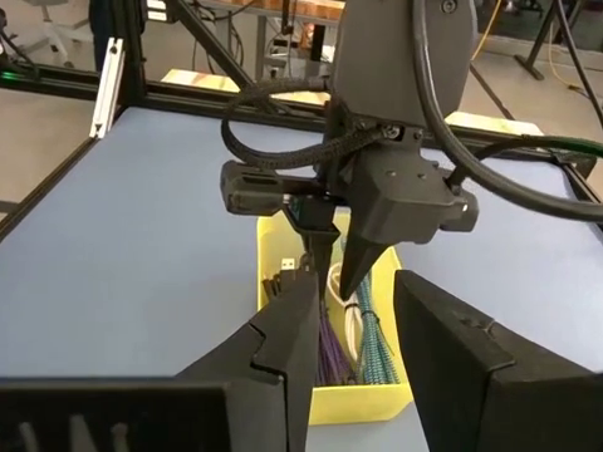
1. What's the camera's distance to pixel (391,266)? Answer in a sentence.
Pixel (391,266) lies at roughly 15.7 in from the camera.
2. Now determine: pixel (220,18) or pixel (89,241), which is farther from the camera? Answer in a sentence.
Of the pair pixel (220,18) and pixel (89,241), the one farther out is pixel (220,18).
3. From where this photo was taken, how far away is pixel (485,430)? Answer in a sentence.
The photo places pixel (485,430) at a depth of 2.4 in.
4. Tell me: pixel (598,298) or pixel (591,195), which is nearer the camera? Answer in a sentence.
In the comparison between pixel (598,298) and pixel (591,195), the closer to the camera is pixel (598,298).
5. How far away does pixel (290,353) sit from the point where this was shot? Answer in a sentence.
Pixel (290,353) has a depth from the camera of 2.5 in.
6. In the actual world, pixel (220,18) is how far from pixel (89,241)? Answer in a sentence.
Pixel (89,241) lies at a distance from pixel (220,18) of about 47.5 in.
